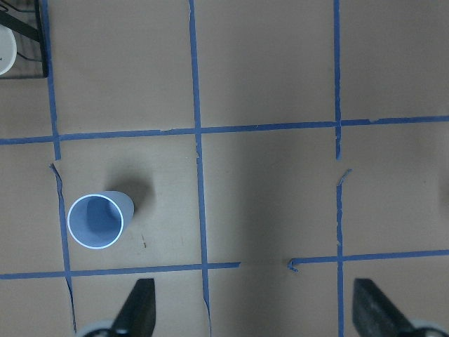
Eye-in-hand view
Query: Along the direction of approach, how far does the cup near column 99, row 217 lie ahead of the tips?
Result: 38.0 cm from the fingertips.
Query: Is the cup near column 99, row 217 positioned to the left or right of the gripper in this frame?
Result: Left, I think.
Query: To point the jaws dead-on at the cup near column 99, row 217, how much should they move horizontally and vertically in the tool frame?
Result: Go 22.6 cm left and 6.3 cm down.
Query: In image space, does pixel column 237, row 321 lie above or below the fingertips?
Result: Pixel column 237, row 321 appears below the fingertips in the image.
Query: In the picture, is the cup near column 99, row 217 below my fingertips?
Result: No.
